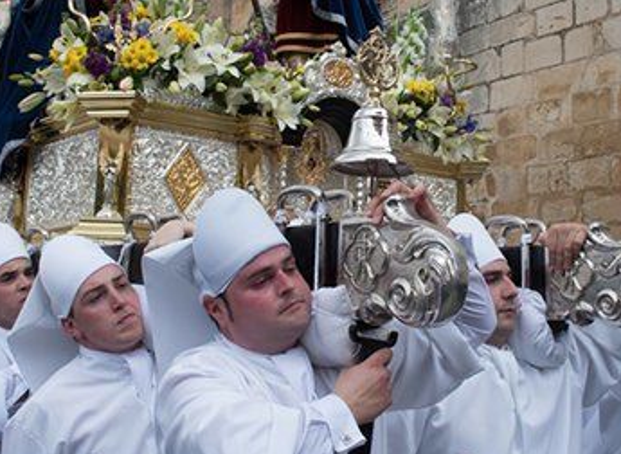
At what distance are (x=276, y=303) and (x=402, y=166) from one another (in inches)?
33.0

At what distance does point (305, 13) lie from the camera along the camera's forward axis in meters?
5.64

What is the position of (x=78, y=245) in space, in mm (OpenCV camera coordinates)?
(-671, 52, 2723)

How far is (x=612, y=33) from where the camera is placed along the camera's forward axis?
7284 mm

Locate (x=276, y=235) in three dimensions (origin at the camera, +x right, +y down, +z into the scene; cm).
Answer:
(-8, 2, 207)

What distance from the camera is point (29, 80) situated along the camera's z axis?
5.03m

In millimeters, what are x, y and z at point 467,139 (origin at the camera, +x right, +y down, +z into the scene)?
(966, -540, 5659)

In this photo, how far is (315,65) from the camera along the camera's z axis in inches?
196

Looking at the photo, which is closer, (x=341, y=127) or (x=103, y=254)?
(x=103, y=254)

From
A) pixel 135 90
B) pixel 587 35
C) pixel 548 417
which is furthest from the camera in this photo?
pixel 587 35

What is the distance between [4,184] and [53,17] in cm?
104

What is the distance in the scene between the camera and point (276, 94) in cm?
477

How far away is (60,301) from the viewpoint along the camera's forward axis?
105 inches

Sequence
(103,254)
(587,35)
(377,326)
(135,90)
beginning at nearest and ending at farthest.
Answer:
1. (377,326)
2. (103,254)
3. (135,90)
4. (587,35)

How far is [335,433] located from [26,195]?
12.8 feet

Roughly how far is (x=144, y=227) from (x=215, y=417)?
2.54 m

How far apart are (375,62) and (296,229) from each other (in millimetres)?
2954

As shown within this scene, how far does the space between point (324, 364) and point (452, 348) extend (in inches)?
11.7

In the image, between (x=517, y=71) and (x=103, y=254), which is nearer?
(x=103, y=254)

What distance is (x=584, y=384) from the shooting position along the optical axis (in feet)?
11.7

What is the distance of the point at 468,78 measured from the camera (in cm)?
861

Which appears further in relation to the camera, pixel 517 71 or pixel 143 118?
pixel 517 71

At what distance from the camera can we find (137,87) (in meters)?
4.51
